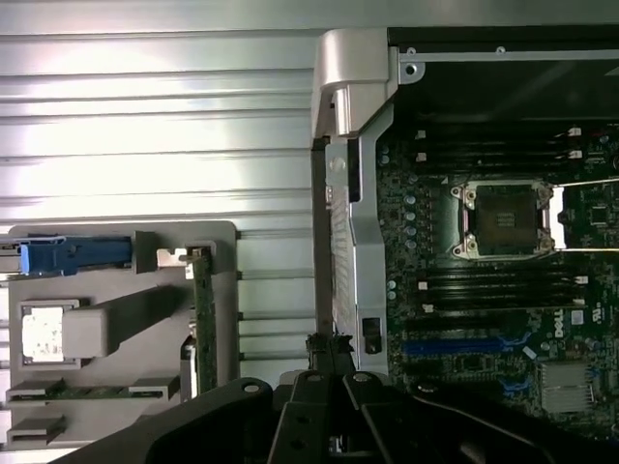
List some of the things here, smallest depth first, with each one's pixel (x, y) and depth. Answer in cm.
1. blue plastic connector: [64, 255]; 23.1 cm
2. green RAM module: [202, 266]; 30.2 cm
3. silver CPU chip: [42, 349]; 34.4 cm
4. blue plastic connector: [486, 345]; 34.8 cm
5. blue plastic connector: [510, 388]; 34.8 cm
6. green computer motherboard: [502, 283]; 35.2 cm

